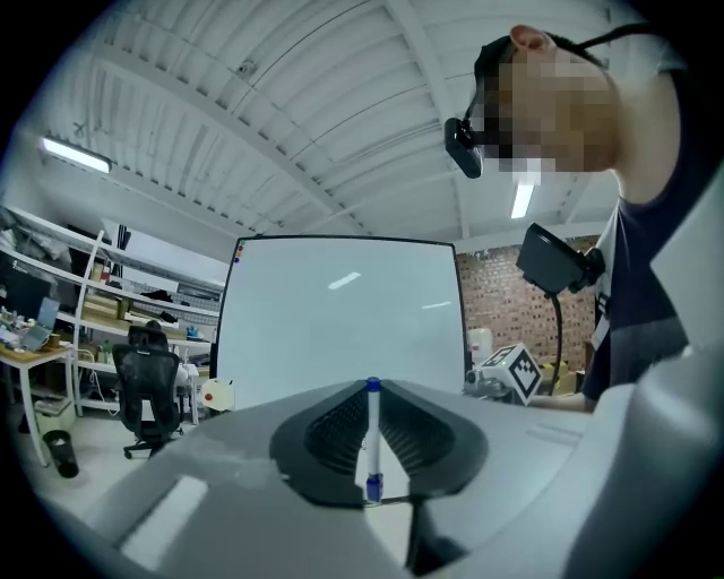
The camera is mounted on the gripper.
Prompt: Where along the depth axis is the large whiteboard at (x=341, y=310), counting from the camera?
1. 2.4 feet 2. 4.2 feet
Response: 1

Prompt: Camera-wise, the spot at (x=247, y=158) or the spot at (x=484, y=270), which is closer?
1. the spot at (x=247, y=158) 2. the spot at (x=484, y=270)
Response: 1

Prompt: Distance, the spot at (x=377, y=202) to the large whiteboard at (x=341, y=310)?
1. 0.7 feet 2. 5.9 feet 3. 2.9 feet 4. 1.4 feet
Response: 2

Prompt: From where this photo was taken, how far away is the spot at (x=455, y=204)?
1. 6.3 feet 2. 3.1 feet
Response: 1

